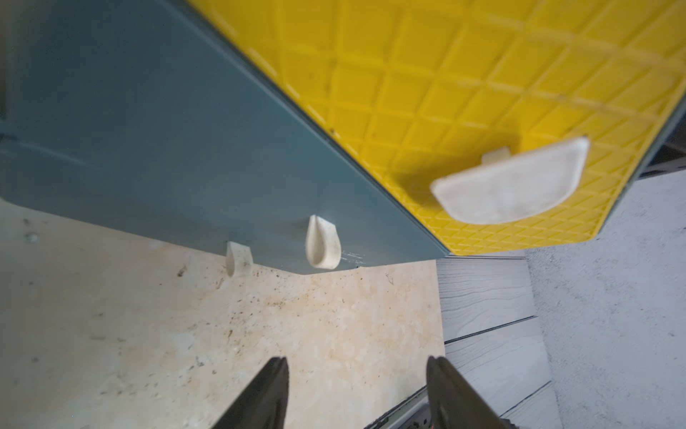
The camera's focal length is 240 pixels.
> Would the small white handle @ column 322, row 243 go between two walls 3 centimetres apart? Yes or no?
Yes
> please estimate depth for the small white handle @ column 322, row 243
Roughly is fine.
Approximately 11 centimetres
